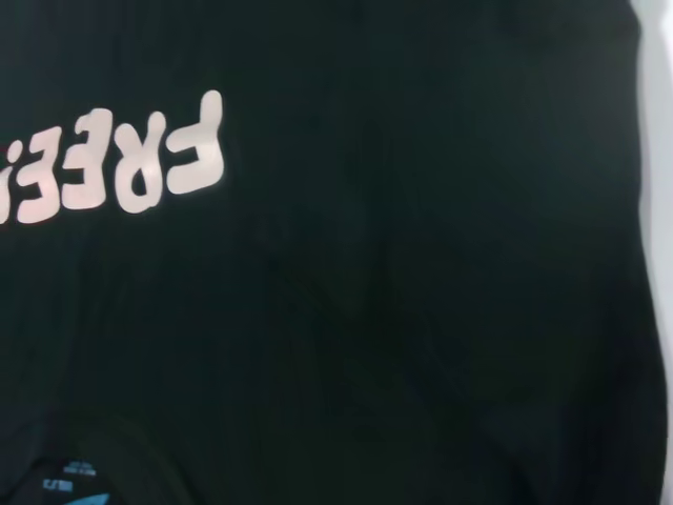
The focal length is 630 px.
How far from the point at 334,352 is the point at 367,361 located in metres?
0.015

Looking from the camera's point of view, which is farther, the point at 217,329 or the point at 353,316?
the point at 217,329

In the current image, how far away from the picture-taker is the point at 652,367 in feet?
0.615

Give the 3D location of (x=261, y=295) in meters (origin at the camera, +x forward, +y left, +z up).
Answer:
(0.266, 0.034, -0.017)

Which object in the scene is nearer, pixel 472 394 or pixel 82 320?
pixel 472 394

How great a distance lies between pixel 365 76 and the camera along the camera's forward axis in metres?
0.257

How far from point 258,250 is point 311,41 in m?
0.093

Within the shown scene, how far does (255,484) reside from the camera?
250mm

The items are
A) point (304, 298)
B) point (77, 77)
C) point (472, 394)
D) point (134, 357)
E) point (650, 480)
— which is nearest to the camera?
point (650, 480)

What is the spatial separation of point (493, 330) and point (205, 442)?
0.431ft

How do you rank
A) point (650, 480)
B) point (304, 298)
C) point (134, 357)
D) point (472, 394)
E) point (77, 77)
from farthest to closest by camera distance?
point (77, 77) → point (134, 357) → point (304, 298) → point (472, 394) → point (650, 480)

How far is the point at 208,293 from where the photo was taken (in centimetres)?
28.1

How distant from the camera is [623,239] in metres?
0.197

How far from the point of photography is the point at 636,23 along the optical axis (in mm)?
207

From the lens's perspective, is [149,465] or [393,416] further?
[149,465]

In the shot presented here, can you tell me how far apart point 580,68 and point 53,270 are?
0.901ft

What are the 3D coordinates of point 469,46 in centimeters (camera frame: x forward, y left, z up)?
(23.5, -4.7, 7.6)

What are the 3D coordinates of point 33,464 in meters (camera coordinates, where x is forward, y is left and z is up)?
(0.320, 0.154, -0.105)

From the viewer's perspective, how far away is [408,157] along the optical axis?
24.1 centimetres

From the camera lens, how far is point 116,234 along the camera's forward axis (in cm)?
32.0

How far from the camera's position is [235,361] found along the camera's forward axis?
0.875 feet

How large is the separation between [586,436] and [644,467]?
17mm

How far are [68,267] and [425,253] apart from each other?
202mm
